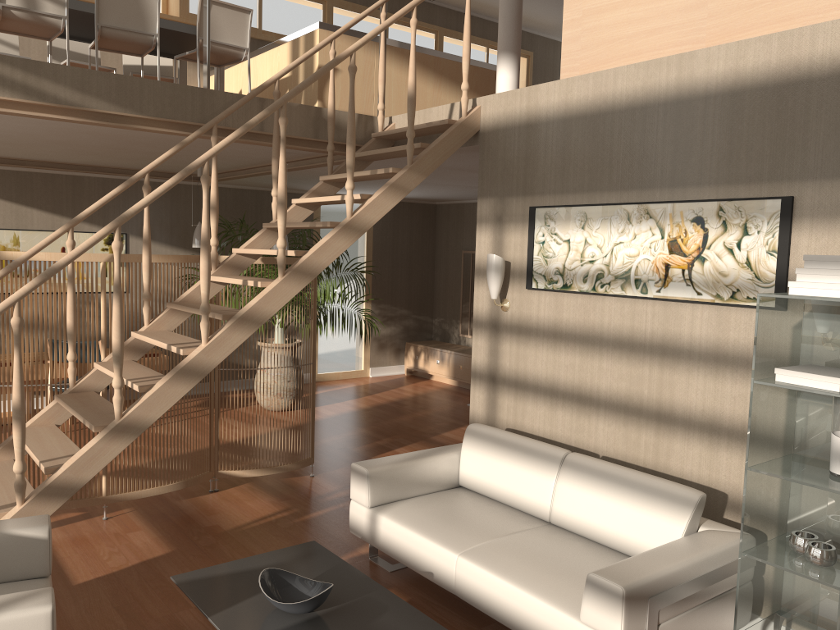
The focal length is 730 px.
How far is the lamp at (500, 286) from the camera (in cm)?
444.4
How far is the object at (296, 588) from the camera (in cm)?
285.0
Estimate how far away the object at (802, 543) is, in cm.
269.4
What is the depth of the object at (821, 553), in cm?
259.6
